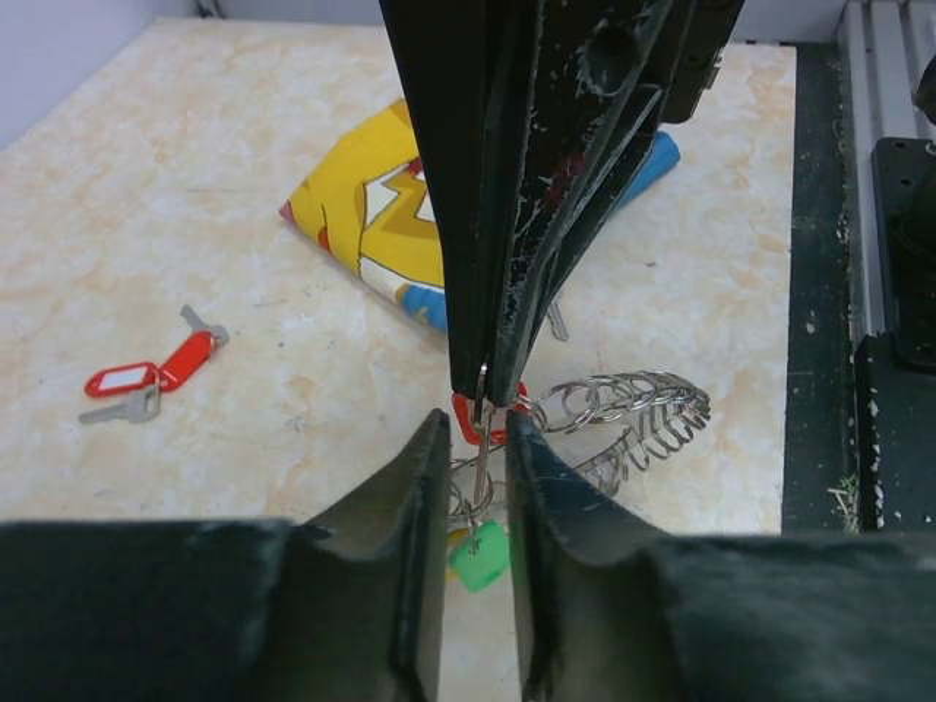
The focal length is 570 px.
Moving sideways at a steady speed, the blue grip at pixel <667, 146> would exit the picture quickest by heading which way, left or right?
(A) left (B) right
B
Should someone who says the red key at pixel <132, 376> appears right of the gripper in the wrist camera view be corrected?
(A) no (B) yes
B
Switching this landscape shot to portrait by rotating it 90 degrees to the left, is the red key at pixel <132, 376> below or above the blue grip?
(A) below (B) above
A
Scanning this photo from top to bottom, which do you reach first, the blue grip or the red key at pixel <132, 376>?
(A) the blue grip (B) the red key
A
